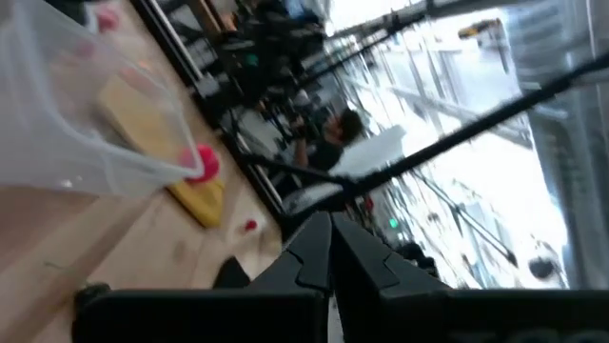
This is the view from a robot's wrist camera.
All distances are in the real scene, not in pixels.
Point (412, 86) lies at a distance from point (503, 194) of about 1.69 m.
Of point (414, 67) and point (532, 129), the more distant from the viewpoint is point (414, 67).
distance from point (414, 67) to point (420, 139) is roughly 0.91 m
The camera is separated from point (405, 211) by 4.20 m.
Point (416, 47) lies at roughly 3.73 m from the camera.
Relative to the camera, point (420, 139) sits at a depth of 3.95 m.
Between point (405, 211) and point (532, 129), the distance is 2.11 m.
